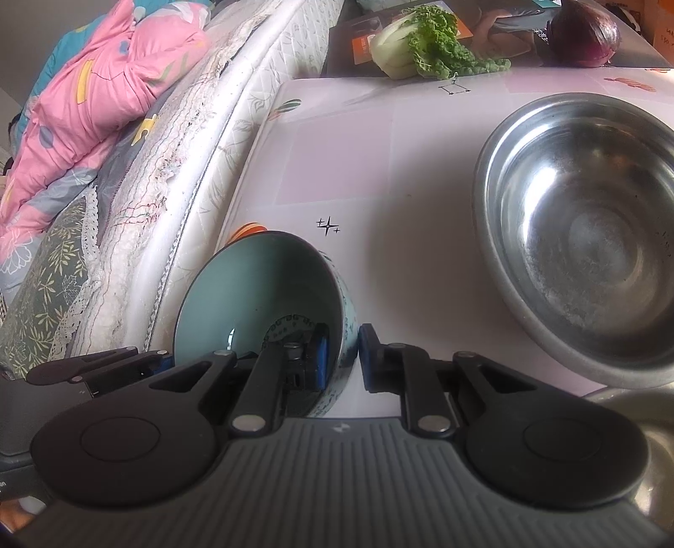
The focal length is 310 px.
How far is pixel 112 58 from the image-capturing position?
380 mm

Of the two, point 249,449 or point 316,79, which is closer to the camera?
point 249,449

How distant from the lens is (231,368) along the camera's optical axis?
8.6 centimetres

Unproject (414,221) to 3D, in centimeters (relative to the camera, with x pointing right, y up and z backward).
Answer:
(4.9, 2.4, -20.5)

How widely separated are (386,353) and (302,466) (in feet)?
0.190

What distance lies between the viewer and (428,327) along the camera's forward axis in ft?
0.564

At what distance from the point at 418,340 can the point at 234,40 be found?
0.535 metres

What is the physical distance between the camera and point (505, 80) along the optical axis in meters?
0.232

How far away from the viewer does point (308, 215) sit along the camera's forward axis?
24.7 cm

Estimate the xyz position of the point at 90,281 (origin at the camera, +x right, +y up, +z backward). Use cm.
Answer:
(-26.5, -2.5, -25.5)

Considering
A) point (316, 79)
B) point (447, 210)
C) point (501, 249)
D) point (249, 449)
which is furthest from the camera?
point (316, 79)

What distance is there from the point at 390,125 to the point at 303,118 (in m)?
0.109

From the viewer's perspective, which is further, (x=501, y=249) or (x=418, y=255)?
(x=418, y=255)

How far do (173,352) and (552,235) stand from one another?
0.757 feet

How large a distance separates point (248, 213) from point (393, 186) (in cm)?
13.6

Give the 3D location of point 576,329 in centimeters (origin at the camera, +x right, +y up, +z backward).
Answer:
(12.7, -3.8, -13.1)

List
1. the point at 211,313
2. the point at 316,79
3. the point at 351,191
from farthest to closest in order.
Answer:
the point at 316,79
the point at 351,191
the point at 211,313

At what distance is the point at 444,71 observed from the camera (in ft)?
0.886

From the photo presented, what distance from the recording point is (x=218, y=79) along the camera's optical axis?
39.1 centimetres

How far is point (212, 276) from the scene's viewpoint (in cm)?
17.4

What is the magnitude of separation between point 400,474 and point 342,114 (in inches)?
11.87

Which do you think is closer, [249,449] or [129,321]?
[249,449]

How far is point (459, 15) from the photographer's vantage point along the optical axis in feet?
1.244
